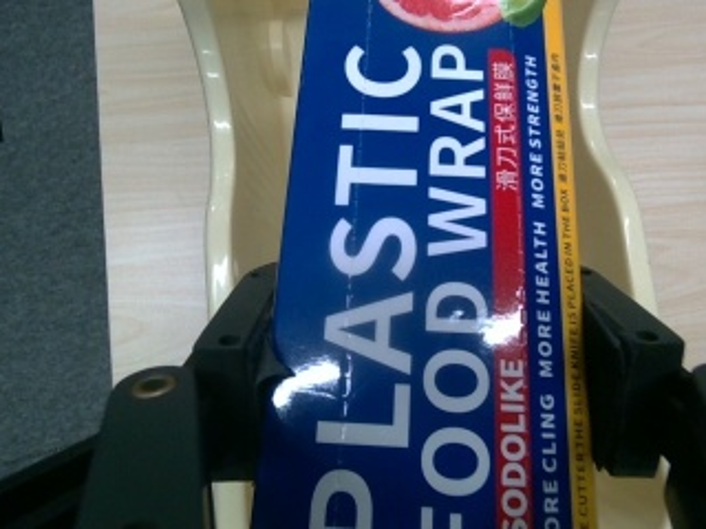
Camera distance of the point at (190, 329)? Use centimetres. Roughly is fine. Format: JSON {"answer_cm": 33}
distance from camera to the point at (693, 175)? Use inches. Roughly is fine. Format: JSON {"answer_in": 14}
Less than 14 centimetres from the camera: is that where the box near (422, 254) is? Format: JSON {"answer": true}
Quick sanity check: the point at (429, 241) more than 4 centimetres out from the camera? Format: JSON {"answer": true}
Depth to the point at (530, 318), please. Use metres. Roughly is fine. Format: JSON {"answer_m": 0.08}
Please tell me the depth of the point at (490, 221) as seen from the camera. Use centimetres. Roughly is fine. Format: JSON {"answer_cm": 8}
